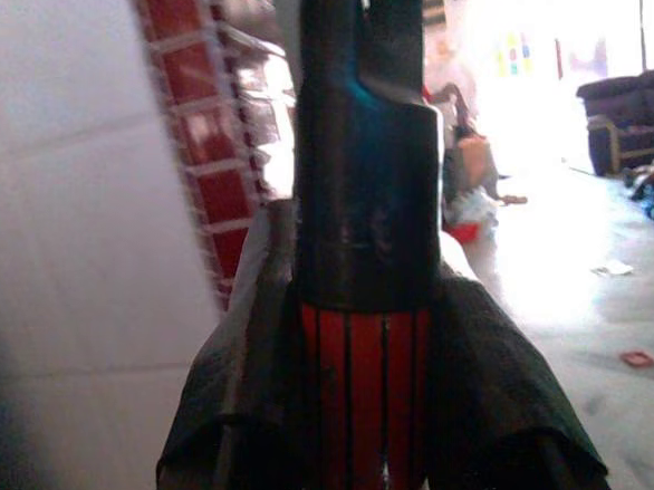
closest to cam between point [191, 82] and point [444, 281]?

Pretty sure it's point [444, 281].

How far does point [79, 255] lie from the point of view of this shot (m)? Roughly is fine.

Maybe 0.43 meters.

Is it more than 0.92 meters from the camera to point [94, 271]? (Y/N)

N

Estimate the distance between the camera and point [127, 107]. (Unit: m) Roughly is fine.

It's roughly 0.37 meters from the lens.

i need the depth for point [59, 3]
(Unit: m) Roughly is fine.

Depth: 0.36 meters.

how far between point [59, 3] and point [94, 271]
(Unit: m) Roughly is fine.

I'd say 0.23 meters.

In this photo, does point [160, 58] lie less than 0.6 meters from the point the shot was taken from? (Y/N)

Y

What is the direct line distance between point [444, 281] and point [160, 58] (m)? Roughly is fine.

Best guess: 0.36 meters.

